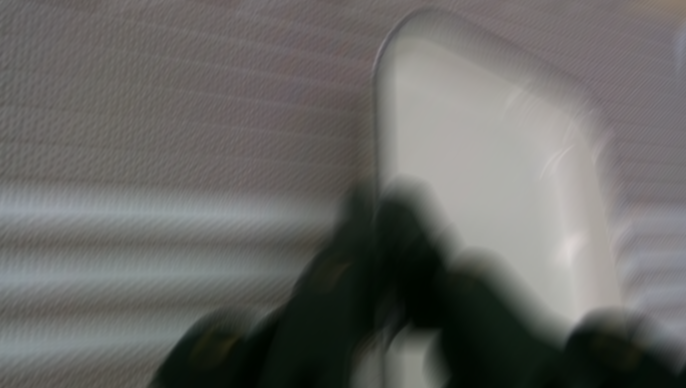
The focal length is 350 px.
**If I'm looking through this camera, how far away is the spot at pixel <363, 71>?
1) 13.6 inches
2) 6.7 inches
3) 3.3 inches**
2

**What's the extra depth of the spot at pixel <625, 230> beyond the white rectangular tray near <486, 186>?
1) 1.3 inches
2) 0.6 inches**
1

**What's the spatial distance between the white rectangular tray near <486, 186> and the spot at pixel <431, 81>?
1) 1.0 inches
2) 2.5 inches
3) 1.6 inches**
2

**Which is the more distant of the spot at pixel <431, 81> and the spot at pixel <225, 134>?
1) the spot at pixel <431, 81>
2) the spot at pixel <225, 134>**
1

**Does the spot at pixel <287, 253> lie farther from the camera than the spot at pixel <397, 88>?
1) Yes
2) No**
2

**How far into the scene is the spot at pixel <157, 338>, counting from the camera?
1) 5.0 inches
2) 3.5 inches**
1

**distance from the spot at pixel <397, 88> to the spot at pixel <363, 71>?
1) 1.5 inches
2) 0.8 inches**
2

